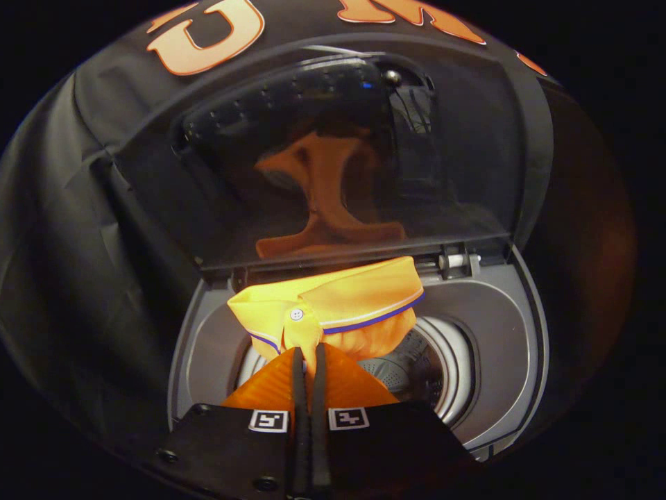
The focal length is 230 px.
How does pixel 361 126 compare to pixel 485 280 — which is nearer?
pixel 361 126

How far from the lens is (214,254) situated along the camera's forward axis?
23.0 cm

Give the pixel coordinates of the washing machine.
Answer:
[497,361]

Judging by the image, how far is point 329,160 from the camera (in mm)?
150

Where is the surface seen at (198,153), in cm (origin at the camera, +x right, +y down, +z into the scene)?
(-10.4, -9.1, 14.3)

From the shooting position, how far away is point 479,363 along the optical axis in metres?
0.17

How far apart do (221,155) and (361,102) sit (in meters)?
0.11

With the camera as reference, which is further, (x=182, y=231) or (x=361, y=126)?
(x=182, y=231)

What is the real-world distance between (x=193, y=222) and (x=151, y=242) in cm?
49.5

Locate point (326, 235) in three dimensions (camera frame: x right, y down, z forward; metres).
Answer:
(-0.006, -0.015, 0.202)

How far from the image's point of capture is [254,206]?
182 millimetres

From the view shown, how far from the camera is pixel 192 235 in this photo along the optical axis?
0.21 m

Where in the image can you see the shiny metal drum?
(414, 378)

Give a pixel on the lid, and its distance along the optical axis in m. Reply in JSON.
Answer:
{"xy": [345, 160], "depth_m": 0.149}

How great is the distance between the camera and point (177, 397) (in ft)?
0.51

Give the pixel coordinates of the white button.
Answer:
(296, 314)

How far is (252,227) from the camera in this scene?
0.657 feet

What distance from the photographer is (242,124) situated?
0.420ft

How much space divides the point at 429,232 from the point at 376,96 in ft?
0.44

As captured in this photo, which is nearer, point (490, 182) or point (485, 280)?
point (490, 182)

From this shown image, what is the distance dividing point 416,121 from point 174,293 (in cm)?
78.0
